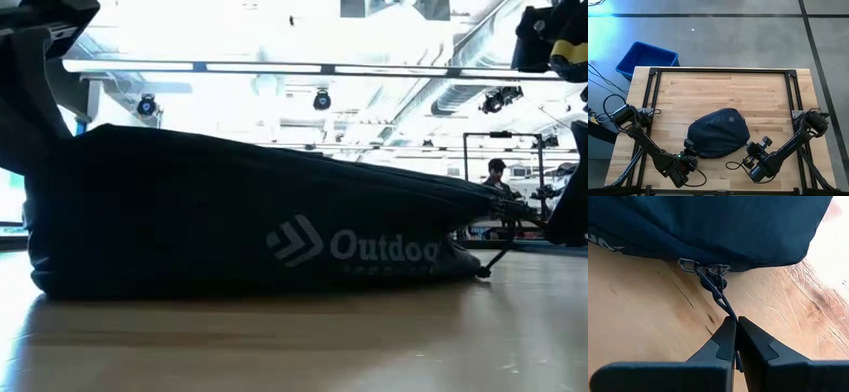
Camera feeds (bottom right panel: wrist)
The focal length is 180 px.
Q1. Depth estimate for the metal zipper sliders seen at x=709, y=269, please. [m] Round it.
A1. It's roughly 0.12 m from the lens.

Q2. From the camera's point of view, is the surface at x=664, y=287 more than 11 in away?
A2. no

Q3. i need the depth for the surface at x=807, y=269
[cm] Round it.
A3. The camera is 18 cm from the surface at x=807, y=269.

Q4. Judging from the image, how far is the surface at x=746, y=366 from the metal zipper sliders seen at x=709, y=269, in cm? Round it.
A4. approx 7 cm

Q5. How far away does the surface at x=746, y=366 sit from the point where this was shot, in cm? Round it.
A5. Close to 9 cm.

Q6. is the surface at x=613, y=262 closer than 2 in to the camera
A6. no

